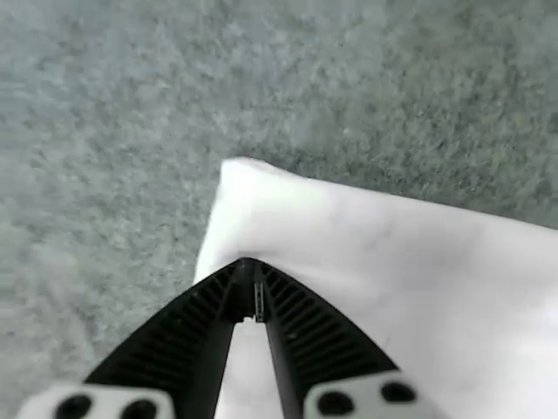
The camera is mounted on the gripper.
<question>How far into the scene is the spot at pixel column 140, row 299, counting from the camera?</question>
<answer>131mm.</answer>
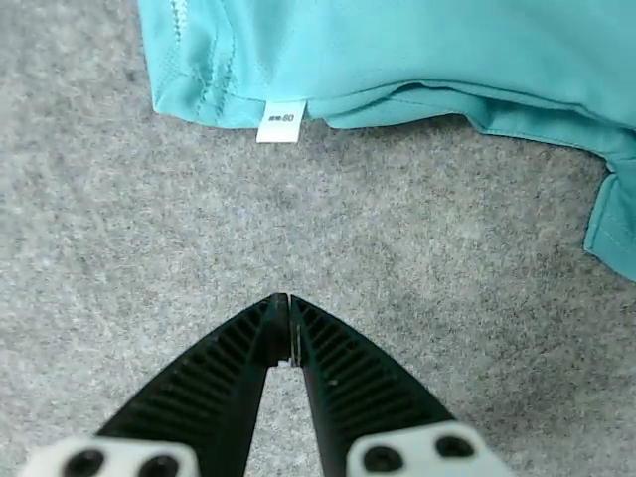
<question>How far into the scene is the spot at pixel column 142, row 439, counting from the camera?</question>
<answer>79mm.</answer>
